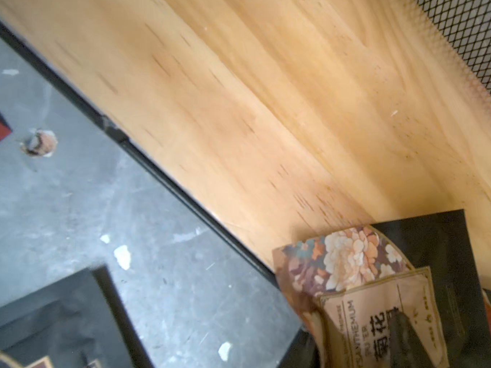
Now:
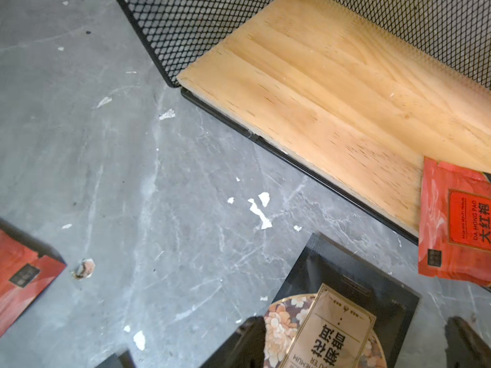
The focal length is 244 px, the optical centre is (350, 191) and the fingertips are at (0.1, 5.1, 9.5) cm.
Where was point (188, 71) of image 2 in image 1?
out of view
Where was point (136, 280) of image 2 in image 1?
[120, 178]
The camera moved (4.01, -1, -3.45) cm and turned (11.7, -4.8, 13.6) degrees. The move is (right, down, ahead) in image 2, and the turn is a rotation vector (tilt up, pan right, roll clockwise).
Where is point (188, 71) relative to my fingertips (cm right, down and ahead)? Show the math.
Same point in image 1: out of view, so can't triangulate
Depth by eye ~ 18.1 cm
Right of the camera ~ -12.1 cm
Down from the camera ~ -8.3 cm
Offset = (right, down, depth) - fingertips = (-12.1, -8.3, 18.1) - (0.1, 5.1, 9.5) = (-12.2, -13.4, 8.6) cm
Between the fingers? no
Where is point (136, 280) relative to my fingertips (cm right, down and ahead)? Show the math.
Same point in image 1: (120, 178)
Lens distortion: small
With the camera's turn undone = (120, 178) rotated by (-11.7, 4.8, -13.6) degrees = (158, 277)
Disparity in x = 158 - 136 = 22 px
Pixels from centre = 158 - 350 = -192 px
Depth = (focal length * move right - pixels from centre * move ahead) / disparity = (244 * 4.01 - (-192) * (-3.45)) / 22 = (978.44 - 662.4) / 22 = 316.04 / 22 = 14.4 cm
Right of the camera ~ -12.7 cm
Down from the camera ~ 4.9 cm
Offset = (right, down, depth) - fingertips = (-12.7, 4.9, 14.4) - (0.1, 5.1, 9.5) = (-12.8, -0.2, 4.9) cm
Between the fingers? no
